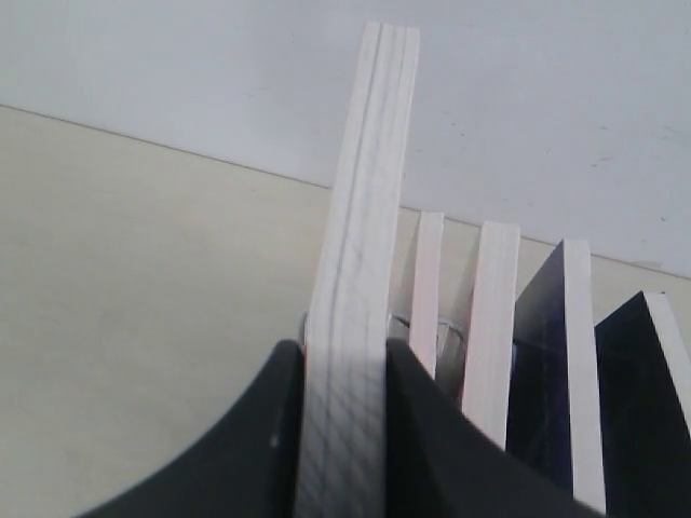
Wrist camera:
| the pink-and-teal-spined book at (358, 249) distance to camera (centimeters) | 11 |
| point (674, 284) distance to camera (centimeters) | 45 |
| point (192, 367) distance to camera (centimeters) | 44 |
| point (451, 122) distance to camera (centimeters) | 41 |
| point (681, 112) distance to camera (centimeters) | 33 |
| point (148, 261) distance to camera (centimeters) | 50 |
